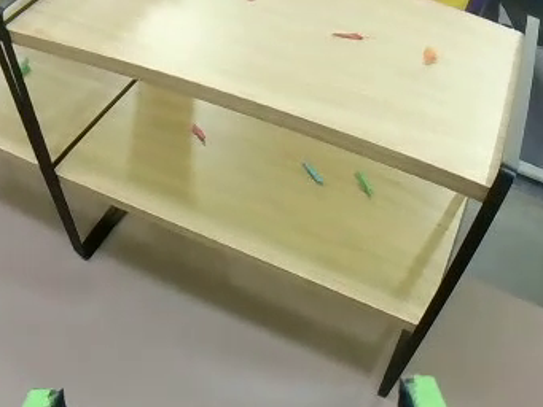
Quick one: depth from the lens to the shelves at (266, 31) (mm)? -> 425 mm from the camera.
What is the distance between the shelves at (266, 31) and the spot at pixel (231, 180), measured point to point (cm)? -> I'd say 18.2 cm.
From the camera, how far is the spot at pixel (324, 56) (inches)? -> It's roughly 16.0 in from the lens.
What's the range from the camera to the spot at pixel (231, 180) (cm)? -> Around 56.7 cm.
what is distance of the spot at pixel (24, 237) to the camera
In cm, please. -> About 70.6 cm.
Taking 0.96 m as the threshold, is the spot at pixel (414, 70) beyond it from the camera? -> no
